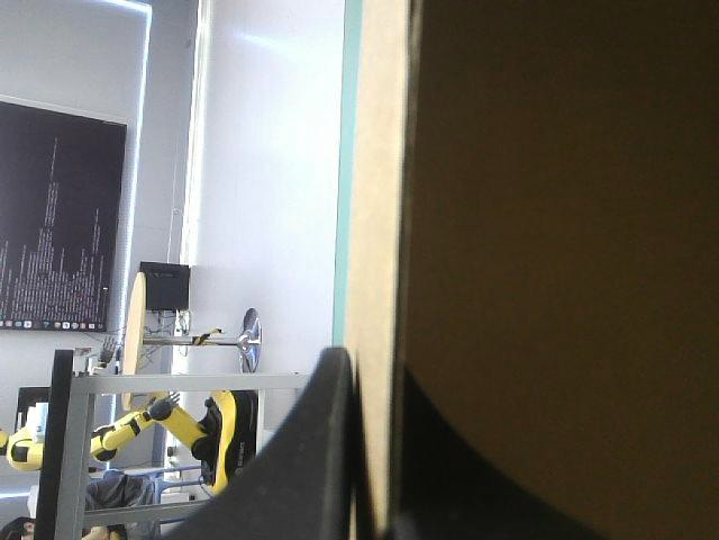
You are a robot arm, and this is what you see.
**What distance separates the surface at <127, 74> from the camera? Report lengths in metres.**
about 3.523 metres

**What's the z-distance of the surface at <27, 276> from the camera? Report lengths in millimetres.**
about 3206 millimetres

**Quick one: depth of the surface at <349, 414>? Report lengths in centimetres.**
about 9.3 centimetres

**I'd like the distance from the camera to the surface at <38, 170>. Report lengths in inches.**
about 128.8 inches

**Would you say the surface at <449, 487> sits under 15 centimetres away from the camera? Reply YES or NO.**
YES

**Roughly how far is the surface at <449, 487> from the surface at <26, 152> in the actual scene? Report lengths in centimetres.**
about 375.4 centimetres

